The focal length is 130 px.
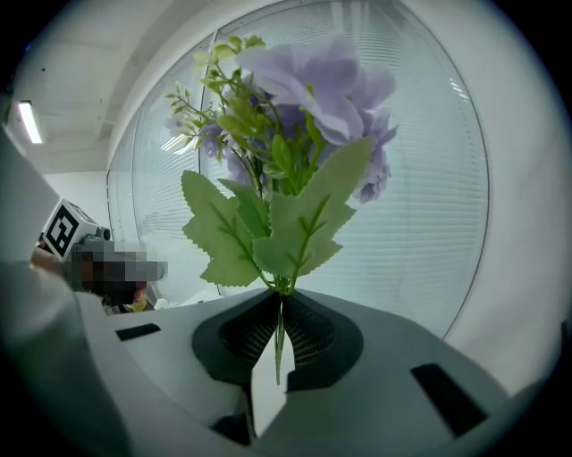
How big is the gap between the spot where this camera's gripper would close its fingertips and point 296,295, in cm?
2.4

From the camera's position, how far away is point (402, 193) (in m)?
0.298

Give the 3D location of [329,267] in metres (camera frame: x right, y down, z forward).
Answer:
(0.138, 0.132, 0.400)

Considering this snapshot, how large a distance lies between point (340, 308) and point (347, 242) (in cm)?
33.9

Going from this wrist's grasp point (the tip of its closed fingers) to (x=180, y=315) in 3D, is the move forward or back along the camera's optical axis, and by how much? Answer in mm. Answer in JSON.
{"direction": "back", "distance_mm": 55}

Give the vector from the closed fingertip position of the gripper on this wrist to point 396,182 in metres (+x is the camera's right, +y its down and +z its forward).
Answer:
(0.311, -0.170, 0.193)

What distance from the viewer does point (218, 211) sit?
8.0 cm

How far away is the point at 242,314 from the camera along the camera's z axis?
2.53 inches

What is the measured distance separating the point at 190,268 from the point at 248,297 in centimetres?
76.2

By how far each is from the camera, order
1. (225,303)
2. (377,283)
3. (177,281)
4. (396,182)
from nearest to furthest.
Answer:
(225,303) < (396,182) < (377,283) < (177,281)

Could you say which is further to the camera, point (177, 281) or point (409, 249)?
point (177, 281)

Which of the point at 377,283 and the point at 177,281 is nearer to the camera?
the point at 377,283

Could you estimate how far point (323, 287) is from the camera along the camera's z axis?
41.5 cm

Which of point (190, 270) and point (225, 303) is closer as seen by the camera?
point (225, 303)

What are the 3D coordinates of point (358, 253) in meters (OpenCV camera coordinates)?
(0.217, 0.085, 0.365)

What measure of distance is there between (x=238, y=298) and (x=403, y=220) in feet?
1.422

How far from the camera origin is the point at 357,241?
361 millimetres

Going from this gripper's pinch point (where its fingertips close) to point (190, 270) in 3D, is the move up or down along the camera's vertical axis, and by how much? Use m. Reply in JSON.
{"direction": "down", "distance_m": 0.195}

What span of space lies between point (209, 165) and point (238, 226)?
0.546 meters

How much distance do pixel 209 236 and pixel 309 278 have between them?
0.406 meters

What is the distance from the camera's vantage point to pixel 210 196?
0.079m

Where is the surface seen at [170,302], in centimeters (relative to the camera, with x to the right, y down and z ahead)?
(-105.0, 70.5, 91.3)

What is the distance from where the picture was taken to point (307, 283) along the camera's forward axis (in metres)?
0.430

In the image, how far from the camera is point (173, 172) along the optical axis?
0.554 meters

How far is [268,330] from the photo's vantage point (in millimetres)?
88

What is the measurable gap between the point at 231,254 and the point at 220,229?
18 millimetres

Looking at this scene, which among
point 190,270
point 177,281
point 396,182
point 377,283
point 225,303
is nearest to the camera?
point 225,303
